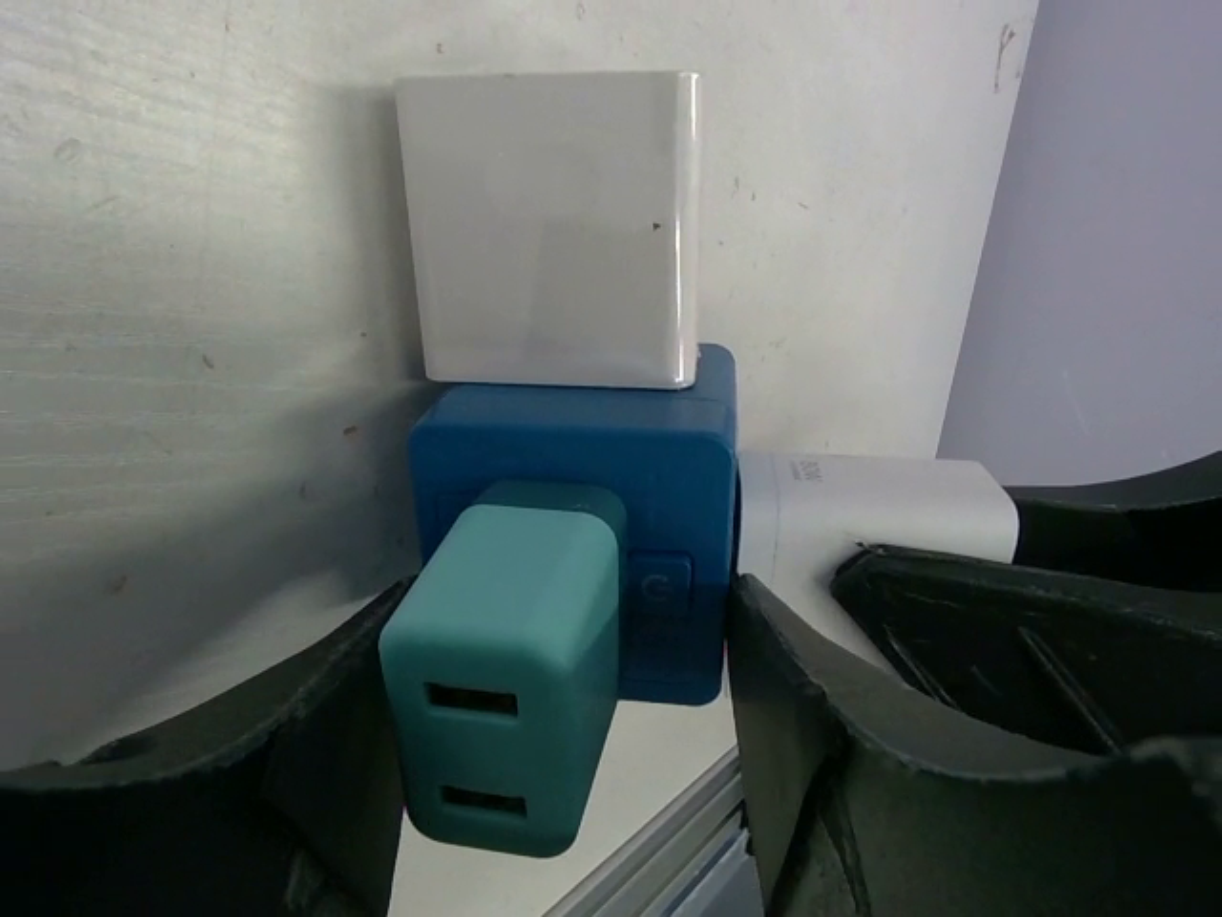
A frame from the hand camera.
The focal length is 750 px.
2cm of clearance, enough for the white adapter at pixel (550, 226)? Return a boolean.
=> false
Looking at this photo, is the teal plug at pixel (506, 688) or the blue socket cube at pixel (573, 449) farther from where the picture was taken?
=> the blue socket cube
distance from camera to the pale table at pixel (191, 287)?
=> 12.2cm
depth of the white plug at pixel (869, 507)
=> 14.9cm
